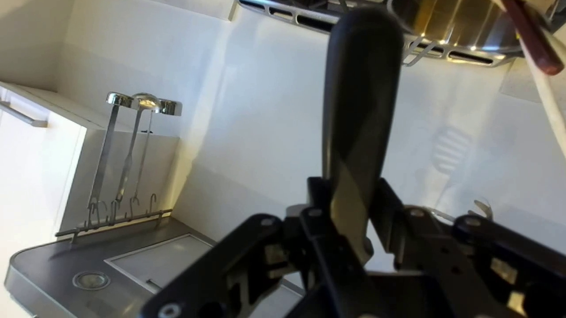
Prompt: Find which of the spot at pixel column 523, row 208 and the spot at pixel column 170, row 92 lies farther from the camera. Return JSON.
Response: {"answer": "spot at pixel column 170, row 92"}

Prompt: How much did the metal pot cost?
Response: Can't tell from the photo.

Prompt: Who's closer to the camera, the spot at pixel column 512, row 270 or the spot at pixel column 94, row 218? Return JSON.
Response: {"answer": "spot at pixel column 512, row 270"}

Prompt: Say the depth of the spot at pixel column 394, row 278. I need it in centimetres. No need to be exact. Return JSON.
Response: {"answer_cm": 9}

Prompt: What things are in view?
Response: A gripper holding something with a dark handle, a metal pot on a stove, hanging metal utensils, a rail with hooks, a range hood and a white cabinet.

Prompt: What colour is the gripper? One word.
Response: Black

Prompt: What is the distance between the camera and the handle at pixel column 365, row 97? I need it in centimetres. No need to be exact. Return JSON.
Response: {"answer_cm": 12}

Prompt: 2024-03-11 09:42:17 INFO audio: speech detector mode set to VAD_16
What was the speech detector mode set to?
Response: The speech detector mode was set to VAD_16.

